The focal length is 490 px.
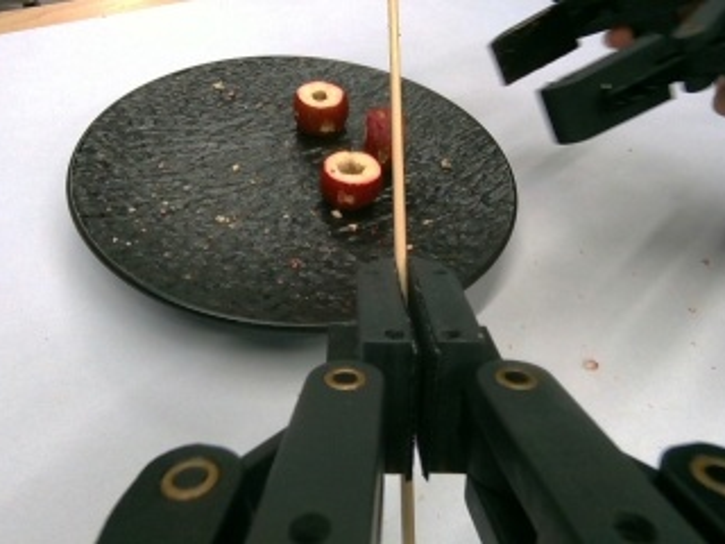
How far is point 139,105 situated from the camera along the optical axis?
0.252 metres

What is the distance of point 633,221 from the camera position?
0.894 feet

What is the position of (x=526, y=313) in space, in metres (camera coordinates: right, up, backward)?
(0.072, -0.018, -0.218)

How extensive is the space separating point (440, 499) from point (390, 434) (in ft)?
0.314

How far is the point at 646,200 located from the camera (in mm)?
286

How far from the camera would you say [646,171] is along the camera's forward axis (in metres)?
0.308

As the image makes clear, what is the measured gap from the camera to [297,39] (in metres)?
0.370

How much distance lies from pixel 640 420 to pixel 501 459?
0.512 ft

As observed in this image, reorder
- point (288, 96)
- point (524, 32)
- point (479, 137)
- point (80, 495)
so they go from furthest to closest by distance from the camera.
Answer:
point (288, 96), point (479, 137), point (524, 32), point (80, 495)

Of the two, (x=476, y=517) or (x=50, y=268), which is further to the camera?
(x=50, y=268)

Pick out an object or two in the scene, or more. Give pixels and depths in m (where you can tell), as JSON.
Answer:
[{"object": "plate", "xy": [166, 193], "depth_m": 0.221}, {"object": "skewer", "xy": [395, 137]}]

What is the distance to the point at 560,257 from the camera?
0.805 feet

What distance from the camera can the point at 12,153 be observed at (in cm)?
24.8

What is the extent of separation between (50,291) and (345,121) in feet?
0.568

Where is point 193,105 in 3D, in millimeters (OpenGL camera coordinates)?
(-93, 91, -268)

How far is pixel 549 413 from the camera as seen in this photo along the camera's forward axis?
2.50 inches

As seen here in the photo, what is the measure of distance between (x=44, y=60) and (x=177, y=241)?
0.689 feet

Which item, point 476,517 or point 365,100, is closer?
point 476,517
